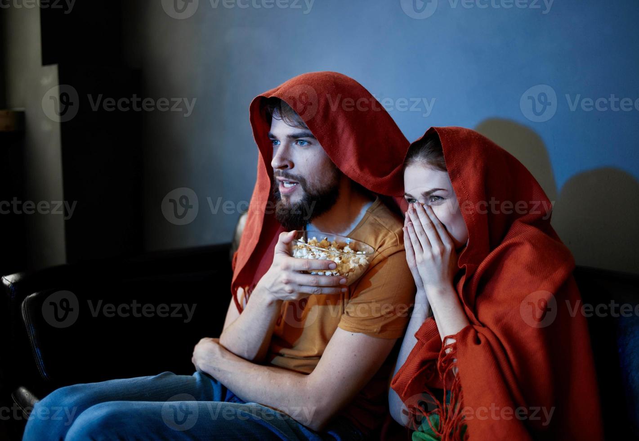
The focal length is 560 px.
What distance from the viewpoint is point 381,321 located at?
129 cm

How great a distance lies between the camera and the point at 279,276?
1.31m

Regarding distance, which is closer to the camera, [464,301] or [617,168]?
[464,301]

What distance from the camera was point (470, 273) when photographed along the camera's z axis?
3.92 feet

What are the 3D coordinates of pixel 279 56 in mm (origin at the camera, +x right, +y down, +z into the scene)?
(-171, -706, 2414)

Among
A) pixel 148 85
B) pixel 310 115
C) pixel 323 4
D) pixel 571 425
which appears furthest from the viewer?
pixel 148 85

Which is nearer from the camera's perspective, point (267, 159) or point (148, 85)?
point (267, 159)

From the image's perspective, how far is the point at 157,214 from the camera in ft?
10.4

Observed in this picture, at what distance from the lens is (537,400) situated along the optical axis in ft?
3.51

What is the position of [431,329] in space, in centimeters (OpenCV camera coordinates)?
(24, 24, 121)

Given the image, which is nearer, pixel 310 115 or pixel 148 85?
pixel 310 115

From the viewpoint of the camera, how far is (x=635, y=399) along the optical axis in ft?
3.60

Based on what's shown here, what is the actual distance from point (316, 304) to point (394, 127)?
0.51 metres

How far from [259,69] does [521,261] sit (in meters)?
1.72

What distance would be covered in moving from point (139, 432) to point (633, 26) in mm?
1521

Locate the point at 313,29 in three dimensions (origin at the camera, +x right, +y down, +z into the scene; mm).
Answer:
(-26, -774, 2266)

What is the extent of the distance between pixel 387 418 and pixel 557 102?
979 mm

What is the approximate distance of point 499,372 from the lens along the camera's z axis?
1067mm

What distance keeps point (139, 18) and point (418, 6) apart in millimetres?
1821

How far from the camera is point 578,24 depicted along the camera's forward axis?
4.95 ft

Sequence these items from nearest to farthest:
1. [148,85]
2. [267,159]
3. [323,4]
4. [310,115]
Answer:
[310,115] → [267,159] → [323,4] → [148,85]

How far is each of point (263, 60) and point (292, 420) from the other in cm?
169

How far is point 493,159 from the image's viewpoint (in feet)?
4.02
